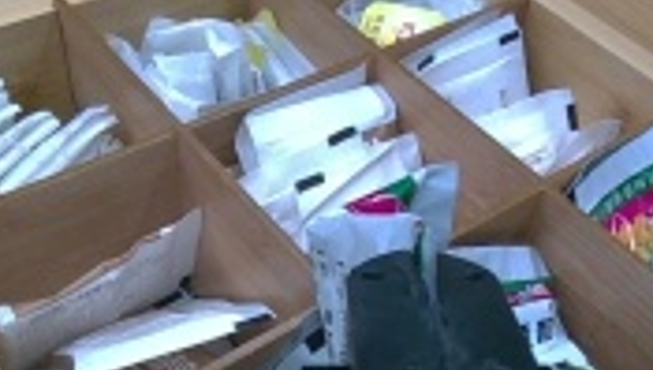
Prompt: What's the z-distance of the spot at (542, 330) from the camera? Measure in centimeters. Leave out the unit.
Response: 20.9

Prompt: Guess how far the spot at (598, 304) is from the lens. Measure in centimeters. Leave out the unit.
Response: 21.1

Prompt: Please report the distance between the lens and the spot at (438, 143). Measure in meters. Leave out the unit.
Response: 0.242

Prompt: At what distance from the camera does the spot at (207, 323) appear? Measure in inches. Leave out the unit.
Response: 7.8

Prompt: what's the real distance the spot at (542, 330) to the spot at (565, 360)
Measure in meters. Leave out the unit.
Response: 0.012

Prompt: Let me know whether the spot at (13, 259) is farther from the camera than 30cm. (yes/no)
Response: no

